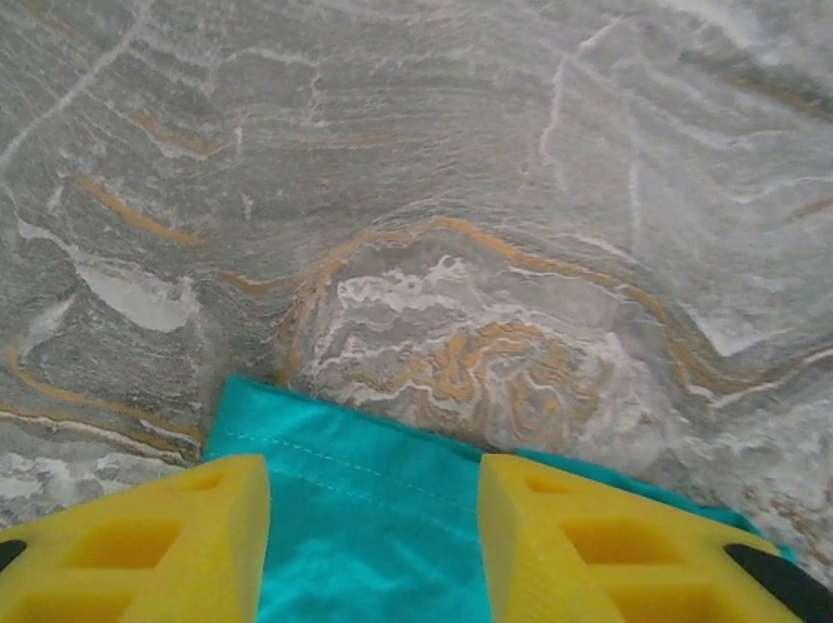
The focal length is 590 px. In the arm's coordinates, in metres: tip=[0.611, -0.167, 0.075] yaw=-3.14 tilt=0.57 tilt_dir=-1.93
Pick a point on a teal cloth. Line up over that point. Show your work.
Teal cloth: at (373, 534)
Spot straight below the gripper: (331, 434)
Gap right in the picture ≈ 0.010 m
Gap up in the picture ≈ -0.024 m
Picture right, in the arm's axes = (cos(yaw), sin(yaw)) = (cos(-3.14), sin(-3.14)) = (-1.000, -0.002)
Picture up, in the arm's axes = (-sin(yaw), cos(yaw)) = (0.002, -1.000)
Move = gap right × picture right + gap up × picture up = 0.010 × (-1.000, -0.002) + (-0.024) × (0.002, -1.000) = (-0.010, 0.024) m
Target = tip + move = (0.611, -0.167) + (-0.010, 0.024) = (0.601, -0.143) m
Length of the move = √((-0.010)² + 0.024²) = 0.026 m
Lined up to begin with (within 0.02 m)? 0.026 ≥ 0.02, so no
